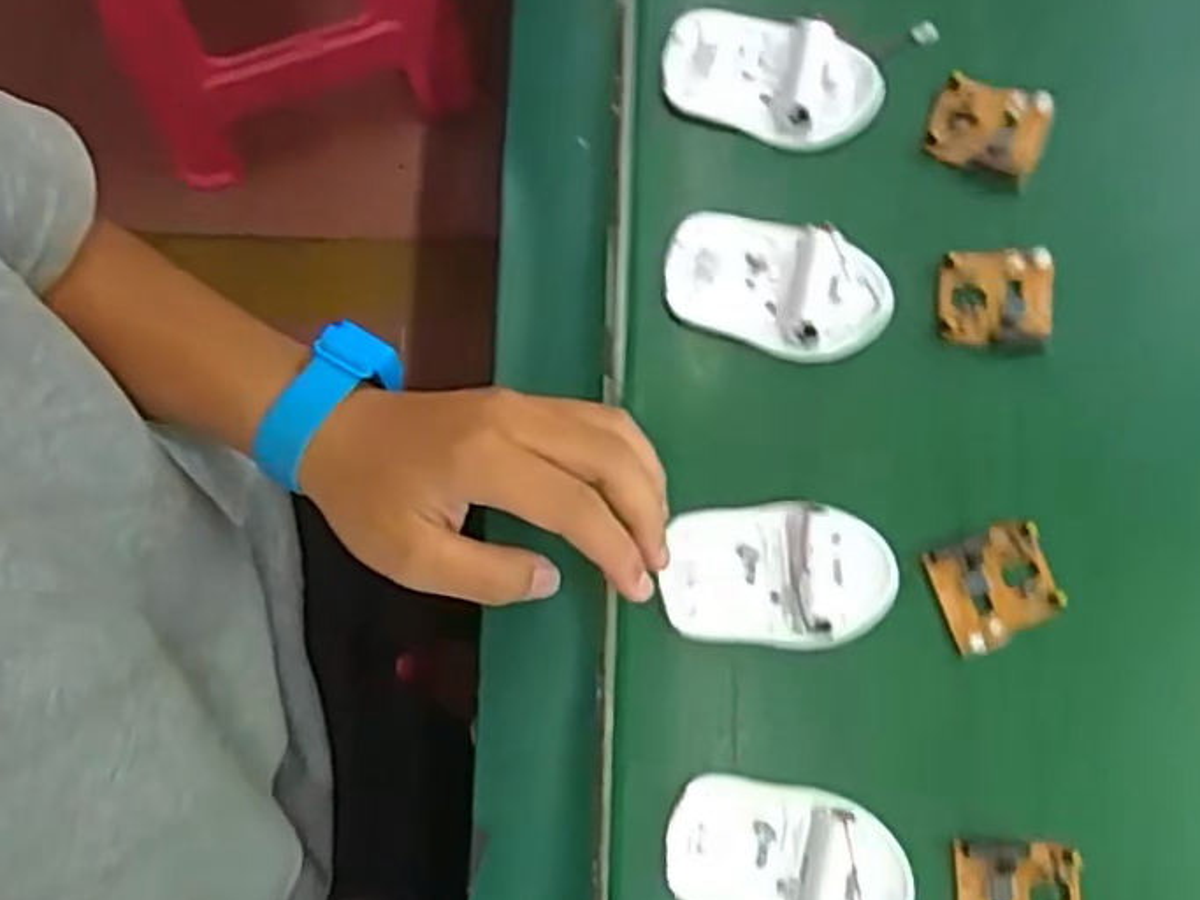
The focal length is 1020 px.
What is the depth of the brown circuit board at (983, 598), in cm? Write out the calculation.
Edge pixels: (938, 613), (1051, 566)
Actual size ≈ 5.3 cm
Size in pixels = √((1051 - 938)² + (613 - 566)²) = 122 px
Distance = focal length · actual size / size in pixels = 1020 · 5.3 / 122 = 44.3 cm
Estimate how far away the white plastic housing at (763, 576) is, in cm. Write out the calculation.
Edge pixels: (658, 579), (899, 579)
Actual size ≈ 10.2 cm
Size in pixels = 899 - 658 = 241 px
Distance = focal length · actual size / size in pixels = 1020 · 10.2 / 241 = 43.2 cm
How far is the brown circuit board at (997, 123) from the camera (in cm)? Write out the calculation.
Edge pixels: (928, 110), (1048, 142)
Actual size ≈ 5.8 cm
Size in pixels = √((1048 - 928)² + (142 - 110)²) = 124 px
Distance = focal length · actual size / size in pixels = 1020 · 5.8 / 124 = 47.7 cm
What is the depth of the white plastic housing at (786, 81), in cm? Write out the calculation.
Edge pixels: (661, 71), (885, 95)
Actual size ≈ 10.6 cm
Size in pixels = √((885 - 661)² + (95 - 71)²) = 225 px
Distance = focal length · actual size / size in pixels = 1020 · 10.6 / 225 = 48.1 cm
